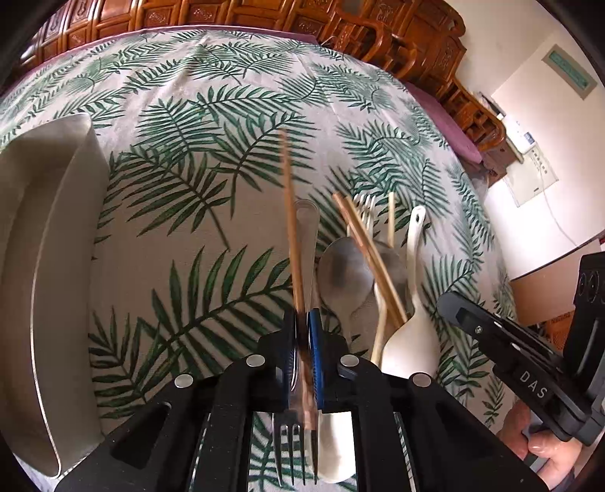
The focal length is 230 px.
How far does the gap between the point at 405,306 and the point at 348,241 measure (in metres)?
0.073

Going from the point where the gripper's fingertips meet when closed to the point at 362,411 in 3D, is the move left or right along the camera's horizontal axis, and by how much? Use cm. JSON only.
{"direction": "right", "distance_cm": 1.7}

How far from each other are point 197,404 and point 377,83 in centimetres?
56.5

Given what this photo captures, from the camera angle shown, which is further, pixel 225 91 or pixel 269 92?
pixel 269 92

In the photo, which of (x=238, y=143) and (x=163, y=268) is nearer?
(x=163, y=268)

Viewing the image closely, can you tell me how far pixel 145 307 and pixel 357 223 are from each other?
0.481 feet

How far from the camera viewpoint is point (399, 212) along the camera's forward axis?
213 millimetres

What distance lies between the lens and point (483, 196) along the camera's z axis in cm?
127.8

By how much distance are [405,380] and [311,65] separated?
44.2 cm

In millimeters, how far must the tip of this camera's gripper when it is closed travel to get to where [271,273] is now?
34

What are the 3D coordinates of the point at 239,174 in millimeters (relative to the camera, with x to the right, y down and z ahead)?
(-48, -63, 164)

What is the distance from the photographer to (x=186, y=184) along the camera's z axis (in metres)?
0.145

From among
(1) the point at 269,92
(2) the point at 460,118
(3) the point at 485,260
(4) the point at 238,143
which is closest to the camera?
(4) the point at 238,143

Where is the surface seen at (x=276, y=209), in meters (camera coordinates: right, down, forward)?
(-0.019, -0.034, 0.163)

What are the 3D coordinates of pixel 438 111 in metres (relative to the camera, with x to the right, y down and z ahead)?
(0.633, -0.682, 0.789)

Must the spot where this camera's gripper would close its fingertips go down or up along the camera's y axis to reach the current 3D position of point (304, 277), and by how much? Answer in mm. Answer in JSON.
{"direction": "up", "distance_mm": 23}

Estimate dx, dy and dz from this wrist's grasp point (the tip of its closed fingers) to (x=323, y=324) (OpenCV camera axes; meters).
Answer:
(0.014, 0.007, 0.013)

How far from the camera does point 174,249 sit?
0.127m

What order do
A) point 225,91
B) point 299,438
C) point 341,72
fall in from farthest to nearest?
point 341,72
point 225,91
point 299,438

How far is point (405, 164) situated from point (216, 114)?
22.6cm

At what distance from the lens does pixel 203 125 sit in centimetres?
17.1

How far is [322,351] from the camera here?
0.087m

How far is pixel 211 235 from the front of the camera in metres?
0.139

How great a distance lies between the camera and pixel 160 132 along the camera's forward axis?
15.3 centimetres

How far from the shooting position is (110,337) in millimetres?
94

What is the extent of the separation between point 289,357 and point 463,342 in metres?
0.203

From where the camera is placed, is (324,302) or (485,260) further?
(485,260)
